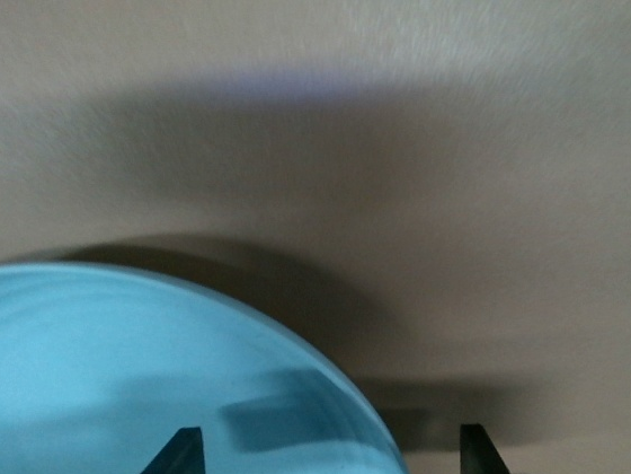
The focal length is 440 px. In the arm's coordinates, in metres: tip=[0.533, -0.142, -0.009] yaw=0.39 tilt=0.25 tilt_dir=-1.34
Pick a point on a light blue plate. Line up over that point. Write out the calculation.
Light blue plate: pixel (117, 356)
Spot straight below the gripper: (333, 431)
Gap right in the picture ≈ -0.070 m
Gap up in the picture ≈ 0.037 m
Picture right, in the arm's axes = (cos(yaw), sin(yaw)) = (cos(0.39), sin(0.39)) = (0.925, 0.380)
Picture up, in the arm's axes = (-sin(yaw), cos(yaw)) = (-0.380, 0.925)
Move = gap right · picture right + gap up · picture up = -0.070 · (0.925, 0.380) + 0.037 · (-0.380, 0.925) = (-0.079, 0.008) m
Goal = tip + move = (0.533, -0.142) + (-0.079, 0.008) = (0.454, -0.134) m
Distance to move = √((-0.079)² + 0.008²) = 0.079 m
Lined up already (within 0.02 m)? 0.079 ≥ 0.02, so no
